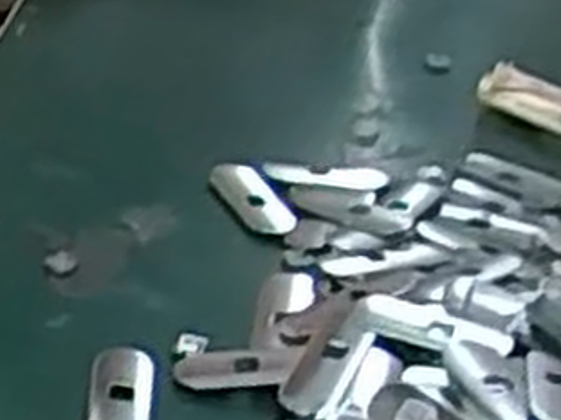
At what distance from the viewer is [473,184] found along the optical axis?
578 millimetres

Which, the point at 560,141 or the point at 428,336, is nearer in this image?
the point at 428,336

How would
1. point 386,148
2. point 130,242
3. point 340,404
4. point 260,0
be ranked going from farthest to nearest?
point 260,0 > point 386,148 > point 130,242 > point 340,404

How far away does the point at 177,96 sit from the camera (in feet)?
2.030

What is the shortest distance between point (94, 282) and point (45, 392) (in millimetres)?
61

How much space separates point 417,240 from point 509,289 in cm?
4.8

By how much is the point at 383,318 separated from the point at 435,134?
155 millimetres

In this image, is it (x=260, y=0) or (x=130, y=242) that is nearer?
(x=130, y=242)

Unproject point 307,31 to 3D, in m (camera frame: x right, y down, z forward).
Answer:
(0.013, -0.084, 0.684)

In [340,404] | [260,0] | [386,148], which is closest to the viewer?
[340,404]

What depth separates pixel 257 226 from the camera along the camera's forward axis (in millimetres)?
538

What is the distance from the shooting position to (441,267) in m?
0.509

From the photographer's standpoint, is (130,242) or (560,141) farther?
(560,141)

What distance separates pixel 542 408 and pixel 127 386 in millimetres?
122

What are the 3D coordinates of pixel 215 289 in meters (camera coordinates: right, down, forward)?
(-0.022, 0.027, 0.496)

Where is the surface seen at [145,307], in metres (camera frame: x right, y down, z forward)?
(-0.045, 0.033, 0.485)

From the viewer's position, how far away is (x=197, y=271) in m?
0.507

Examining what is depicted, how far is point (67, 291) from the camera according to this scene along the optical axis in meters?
0.491

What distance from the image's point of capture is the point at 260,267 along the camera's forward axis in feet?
1.679

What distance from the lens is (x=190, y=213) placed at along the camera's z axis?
1.785 feet

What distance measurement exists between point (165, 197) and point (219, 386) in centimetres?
11.2

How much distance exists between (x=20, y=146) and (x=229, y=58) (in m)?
0.126

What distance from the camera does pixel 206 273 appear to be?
1.661 ft
